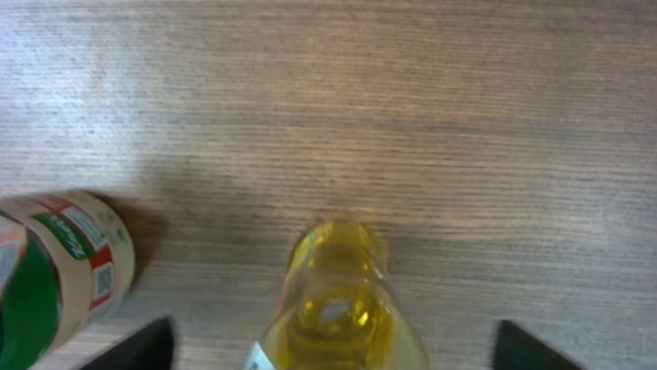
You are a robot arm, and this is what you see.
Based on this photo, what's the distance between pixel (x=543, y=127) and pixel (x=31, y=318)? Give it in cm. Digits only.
22.2
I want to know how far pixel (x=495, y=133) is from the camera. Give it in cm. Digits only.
20.2
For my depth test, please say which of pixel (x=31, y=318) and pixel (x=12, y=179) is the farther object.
pixel (x=12, y=179)
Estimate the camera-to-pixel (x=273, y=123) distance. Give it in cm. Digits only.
20.4
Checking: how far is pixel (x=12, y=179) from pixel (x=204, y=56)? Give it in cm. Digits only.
11.4
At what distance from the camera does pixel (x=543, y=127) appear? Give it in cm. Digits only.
20.1
